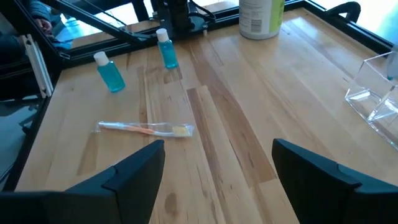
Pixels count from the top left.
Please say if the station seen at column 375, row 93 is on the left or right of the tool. Right.
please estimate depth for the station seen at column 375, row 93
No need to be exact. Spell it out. Thirty-three centimetres.
